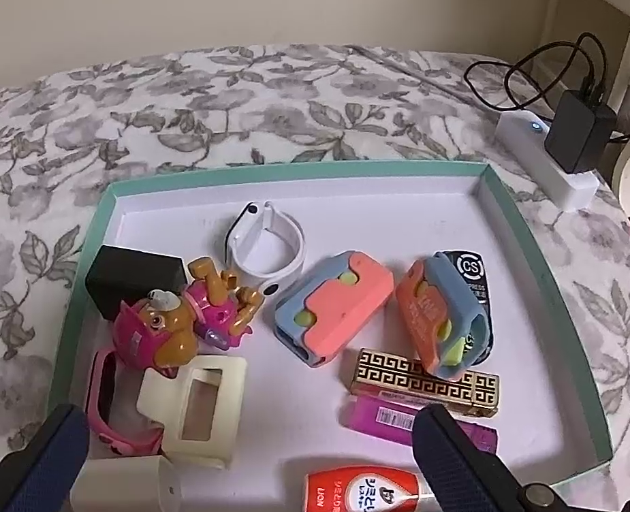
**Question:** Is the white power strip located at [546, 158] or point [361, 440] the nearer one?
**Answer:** Point [361, 440].

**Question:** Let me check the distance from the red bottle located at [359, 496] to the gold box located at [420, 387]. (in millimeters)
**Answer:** 63 millimeters.

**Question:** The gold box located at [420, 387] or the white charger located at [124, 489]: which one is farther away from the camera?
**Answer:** The gold box.

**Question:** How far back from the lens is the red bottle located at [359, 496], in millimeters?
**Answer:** 158 millimeters.

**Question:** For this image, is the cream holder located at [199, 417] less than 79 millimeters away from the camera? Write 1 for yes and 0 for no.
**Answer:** 0

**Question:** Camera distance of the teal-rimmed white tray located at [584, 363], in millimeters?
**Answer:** 197 millimeters.

